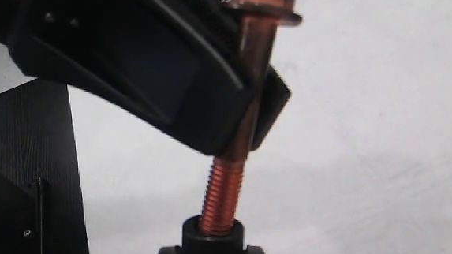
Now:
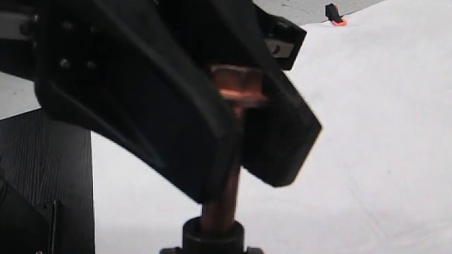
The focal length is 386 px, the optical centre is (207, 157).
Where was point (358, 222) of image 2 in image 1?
[351, 170]
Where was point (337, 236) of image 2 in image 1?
[330, 185]
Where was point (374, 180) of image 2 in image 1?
[365, 125]
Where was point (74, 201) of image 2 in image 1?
[59, 177]
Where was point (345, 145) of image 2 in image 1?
[334, 93]
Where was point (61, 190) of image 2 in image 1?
[45, 168]
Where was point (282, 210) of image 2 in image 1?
[273, 165]
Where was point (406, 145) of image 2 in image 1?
[397, 86]
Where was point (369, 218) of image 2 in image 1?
[362, 164]
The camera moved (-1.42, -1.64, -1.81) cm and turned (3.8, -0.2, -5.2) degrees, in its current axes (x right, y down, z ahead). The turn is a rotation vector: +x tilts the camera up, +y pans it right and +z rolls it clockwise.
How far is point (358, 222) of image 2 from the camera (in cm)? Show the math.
In image 1: (351, 170)
Lens distortion: small
Corrected for the turn = (351, 170) rotated by (-3.8, 0.2, 5.2) degrees = (350, 209)
Shift in y = 209 - 222 = -13 px
Pixels from centre = 209 - 157 = 52 px
Depth = (focal length * move down - pixels from centre * move ahead) / shift = (386 * (-1.64) - 52 * (-1.81)) / (-13) = (-633.04 - (-94.12)) / (-13) = -538.92 / (-13) = 41.5 cm
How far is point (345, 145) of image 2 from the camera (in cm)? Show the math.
In image 1: (334, 93)
Lens distortion: small
Corrected for the turn = (334, 93) rotated by (-3.8, 0.2, 5.2) degrees = (339, 131)
Shift in y = 131 - 145 = -14 px
Pixels from centre = 131 - 157 = -26 px
Depth = (focal length * move down - pixels from centre * move ahead) / shift = (386 * (-1.64) - (-26) * (-1.81)) / (-14) = (-633.04 - 47.06) / (-14) = -680.1 / (-14) = 48.6 cm
